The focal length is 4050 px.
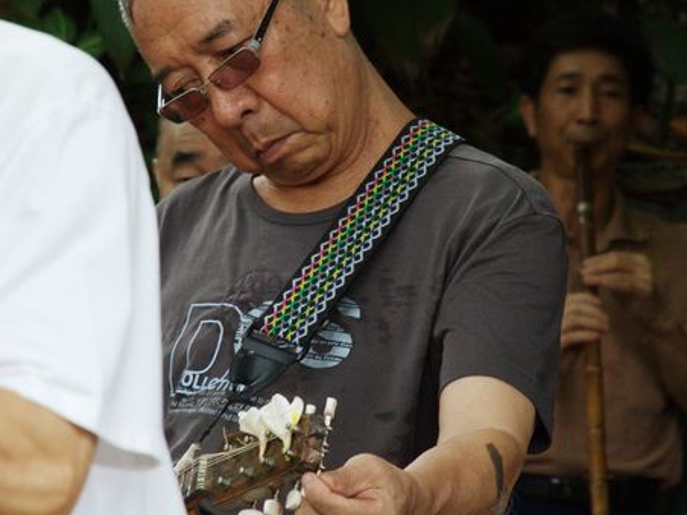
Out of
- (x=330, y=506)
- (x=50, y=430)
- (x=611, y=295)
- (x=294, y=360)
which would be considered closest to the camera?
(x=50, y=430)

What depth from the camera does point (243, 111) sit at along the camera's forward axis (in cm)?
480

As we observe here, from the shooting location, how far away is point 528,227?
4.52 m

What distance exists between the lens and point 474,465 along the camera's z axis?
4132 mm

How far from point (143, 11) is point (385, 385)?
27.2 inches

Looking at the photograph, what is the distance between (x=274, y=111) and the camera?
4780mm

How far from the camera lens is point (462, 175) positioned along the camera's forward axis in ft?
15.4

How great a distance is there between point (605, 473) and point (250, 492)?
341cm

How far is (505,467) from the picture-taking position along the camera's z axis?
422cm

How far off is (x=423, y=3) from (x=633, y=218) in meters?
0.80

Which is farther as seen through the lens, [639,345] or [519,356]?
[639,345]

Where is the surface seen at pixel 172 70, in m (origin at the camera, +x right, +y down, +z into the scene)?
(-0.21, -0.23, 4.91)

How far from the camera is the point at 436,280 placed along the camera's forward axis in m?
4.53

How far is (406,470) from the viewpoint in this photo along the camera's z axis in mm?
4014

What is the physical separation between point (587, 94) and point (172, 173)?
1.09 metres

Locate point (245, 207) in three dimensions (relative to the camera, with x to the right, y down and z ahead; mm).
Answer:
(-121, -62, 4979)

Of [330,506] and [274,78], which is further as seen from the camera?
[274,78]

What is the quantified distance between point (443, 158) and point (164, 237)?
0.51 metres

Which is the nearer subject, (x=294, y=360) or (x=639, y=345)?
(x=294, y=360)

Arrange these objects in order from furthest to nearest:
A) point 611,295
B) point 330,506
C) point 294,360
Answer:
point 611,295, point 294,360, point 330,506

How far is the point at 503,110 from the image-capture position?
10.0 meters

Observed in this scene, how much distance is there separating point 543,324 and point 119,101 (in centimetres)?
138

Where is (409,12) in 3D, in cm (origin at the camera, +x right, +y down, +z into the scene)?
(13, -49, 809)
